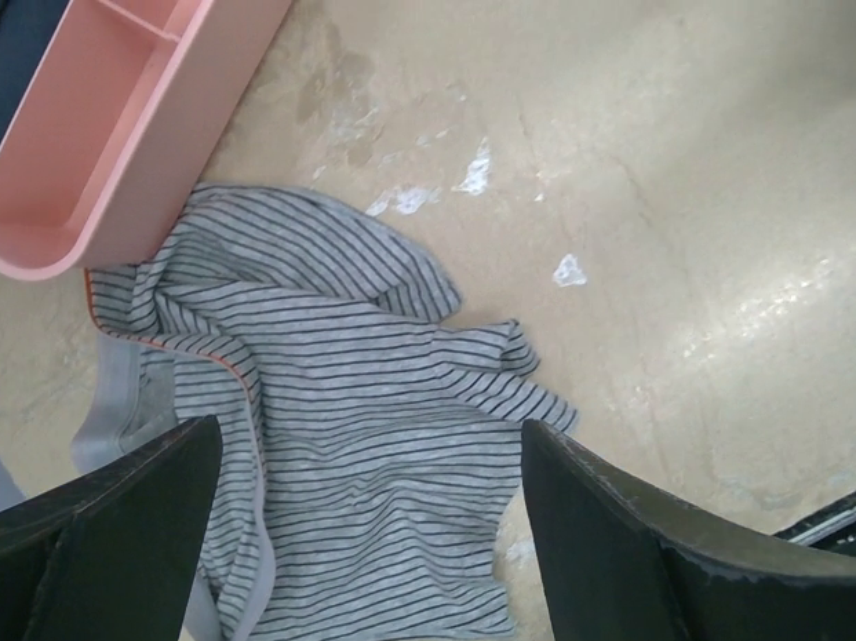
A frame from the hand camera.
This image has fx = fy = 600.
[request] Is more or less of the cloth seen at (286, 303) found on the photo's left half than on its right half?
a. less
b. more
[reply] b.
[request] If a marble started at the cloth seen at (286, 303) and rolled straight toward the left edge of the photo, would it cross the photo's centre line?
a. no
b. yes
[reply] a.
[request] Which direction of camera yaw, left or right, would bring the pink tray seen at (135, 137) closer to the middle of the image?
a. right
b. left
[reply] b.
